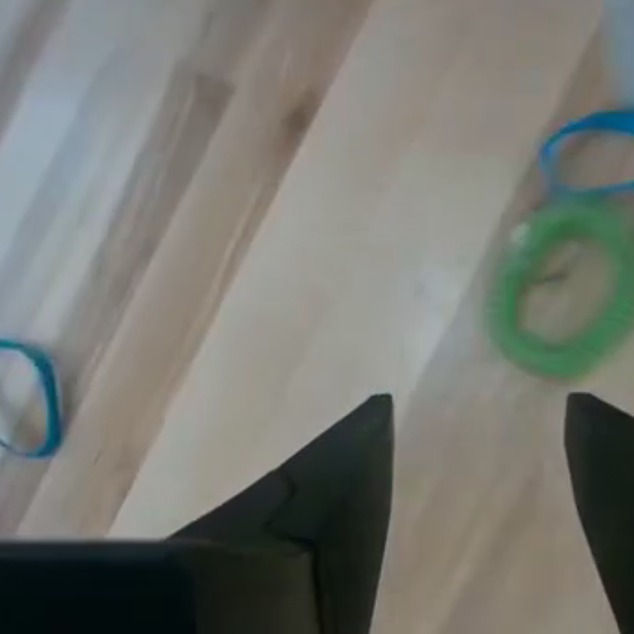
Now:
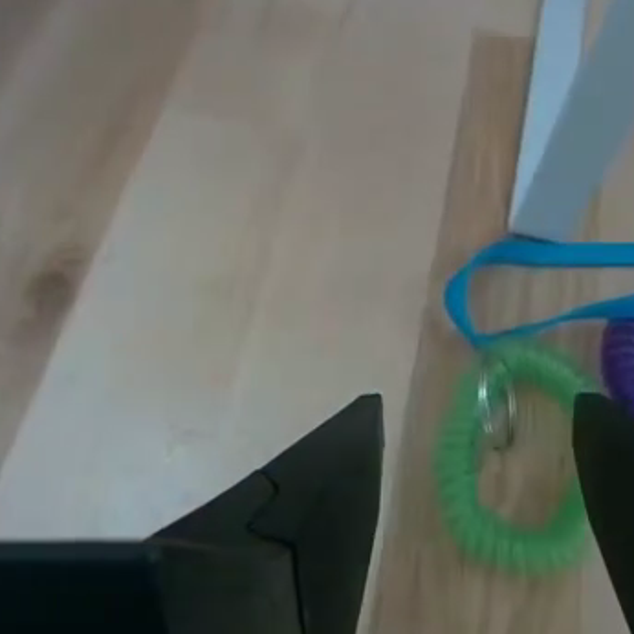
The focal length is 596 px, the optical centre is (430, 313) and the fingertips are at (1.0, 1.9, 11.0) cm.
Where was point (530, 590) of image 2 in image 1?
[544, 380]
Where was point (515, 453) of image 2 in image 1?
[560, 290]
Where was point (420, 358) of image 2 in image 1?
[512, 204]
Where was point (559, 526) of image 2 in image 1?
[582, 346]
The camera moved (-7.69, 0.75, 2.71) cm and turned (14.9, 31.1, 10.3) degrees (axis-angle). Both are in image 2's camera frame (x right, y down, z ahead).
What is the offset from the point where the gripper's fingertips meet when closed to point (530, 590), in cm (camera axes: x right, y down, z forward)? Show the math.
In image 1: (544, 380)
Lens distortion: small
Without the rotation = (544, 380) rotated by (-14.9, -31.1, -10.3) degrees = (234, 562)
Shift in x = 234 - 530 = -296 px
Pixels from centre = 234 - 430 = -196 px
Depth = (focal length × move right - pixels from centre × move ahead) / shift = (596 × (-7.69) - (-196) × 2.71) / (-296) = (-4583.24 - (-531.16)) / (-296) = -4052.08 / (-296) = 13.7 cm
Right of the camera = (x - centre x) × depth / focal length = (530 - 430) × 13.7 / 596 = 2.3 cm
Down from the camera = (y - centre y) × depth / focal length = (590 - 313) × 13.7 / 596 = 6.4 cm
From the fingertips = (right, down, depth) - fingertips = (2.3, 6.4, 13.7) - (1.0, 1.9, 11.0) = (1.3, 4.5, 2.7) cm
Between the fingers? no
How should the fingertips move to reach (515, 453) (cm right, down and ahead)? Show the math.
In image 1: (560, 290)
Lens distortion: small
Without the rotation = (560, 290) rotated by (-14.9, -31.1, -10.3) degrees = (235, 459)
Shift in x = 235 - 515 = -280 px
Pixels from centre = 235 - 430 = -195 px
Depth = (focal length × move right - pixels from centre × move ahead) / shift = (596 × (-7.69) - (-195) × 2.71) / (-280) = (-4583.24 - (-528.45)) / (-280) = -4054.79 / (-280) = 14.5 cm
Right of the camera = (x - centre x) × depth / focal length = (515 - 430) × 14.5 / 596 = 2.1 cm
Down from the camera = (y - centre y) × depth / focal length = (453 - 313) × 14.5 / 596 = 3.4 cm
From the fingertips = (right, down, depth) - fingertips = (2.1, 3.4, 14.5) - (1.0, 1.9, 11.0) = (1.1, 1.5, 3.5) cm
Between the fingers? no
